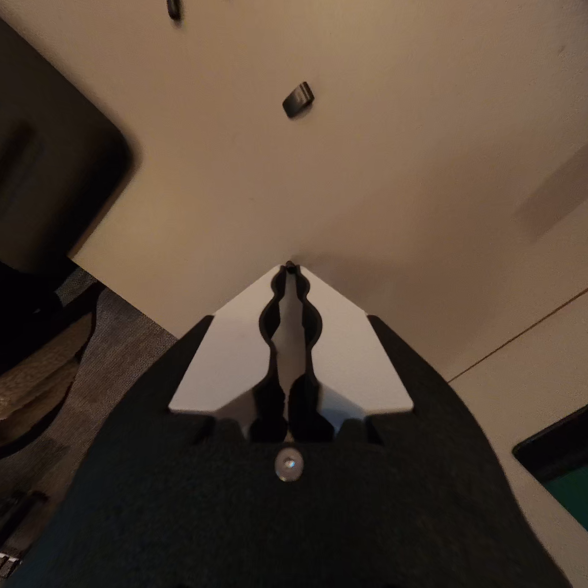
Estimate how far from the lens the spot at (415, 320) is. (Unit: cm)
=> The camera sees the spot at (415, 320) at a depth of 17.4 cm.
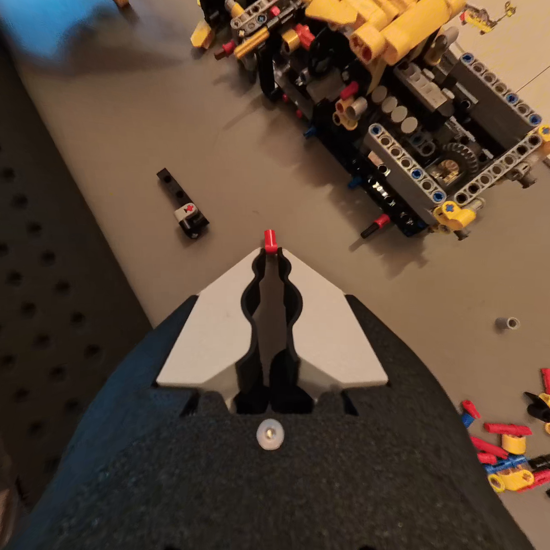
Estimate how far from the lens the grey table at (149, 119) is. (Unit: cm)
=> The camera sees the grey table at (149, 119) at a depth of 17.5 cm.
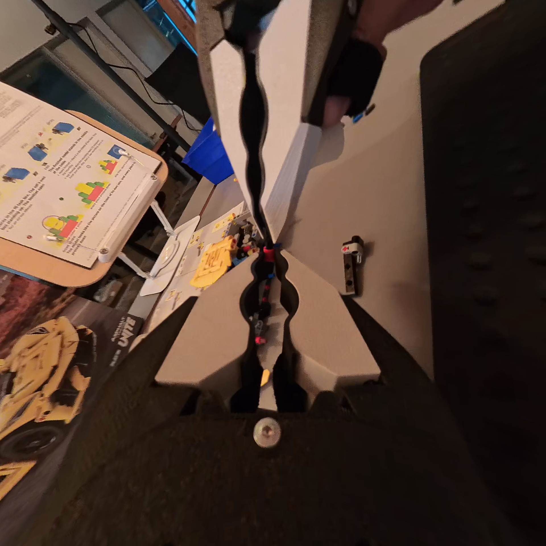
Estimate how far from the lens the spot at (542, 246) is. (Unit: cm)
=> The camera sees the spot at (542, 246) at a depth of 11.7 cm.
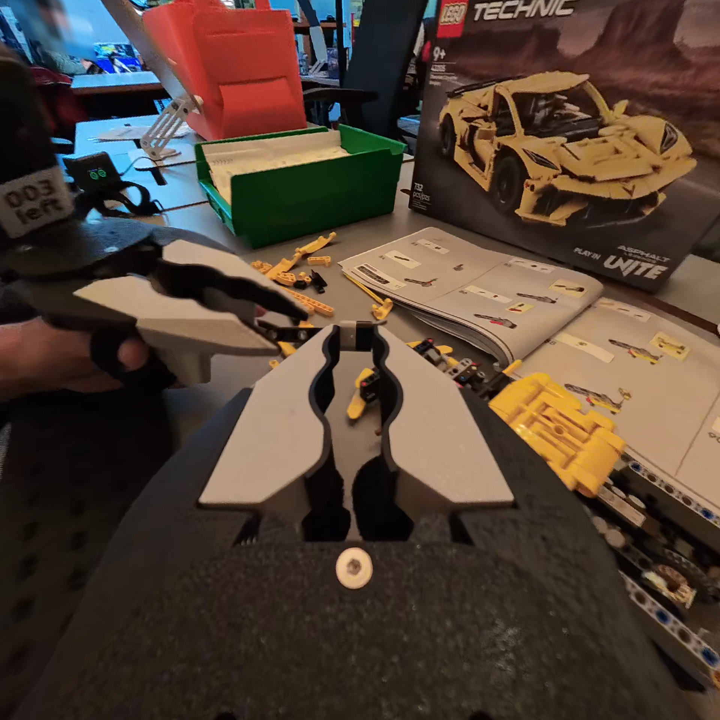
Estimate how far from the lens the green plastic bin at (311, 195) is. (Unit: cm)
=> The camera sees the green plastic bin at (311, 195) at a depth of 44.2 cm.
